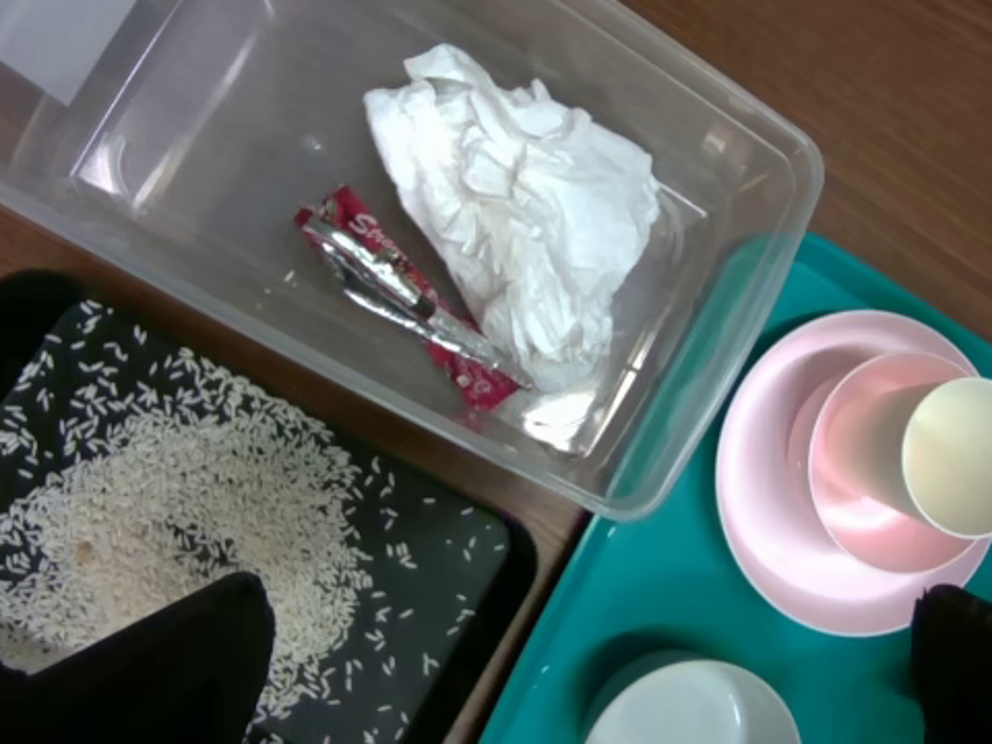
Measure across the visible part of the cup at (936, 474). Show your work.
True span ~ 7.0 cm
Edges: (924, 385), (944, 533)
Span in pixels = sqrt((944 - 924)**2 + (533 - 385)**2) = 149 px
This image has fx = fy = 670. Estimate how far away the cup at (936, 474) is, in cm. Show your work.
Depth = focal length * true span / span in pixels = 670 * 7.0 / 149 = 31.5 cm
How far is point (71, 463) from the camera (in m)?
0.319
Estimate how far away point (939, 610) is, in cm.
9.0
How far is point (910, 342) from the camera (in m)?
0.399
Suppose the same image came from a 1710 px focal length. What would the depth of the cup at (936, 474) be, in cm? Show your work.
Depth = focal length * true span / span in pixels = 1710 * 7.0 / 149 = 80.3 cm
